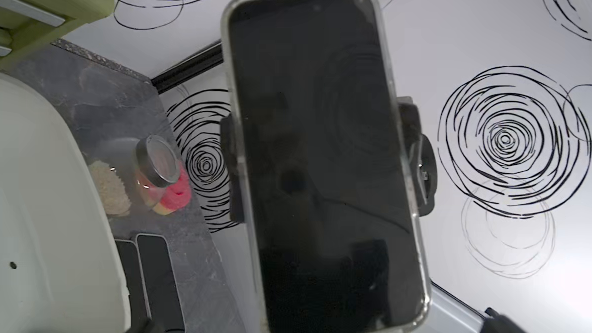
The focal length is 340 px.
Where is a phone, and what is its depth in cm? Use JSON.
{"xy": [324, 169], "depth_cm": 15.4}
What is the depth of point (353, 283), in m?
0.150
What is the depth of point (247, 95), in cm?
15.5
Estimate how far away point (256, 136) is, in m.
0.154
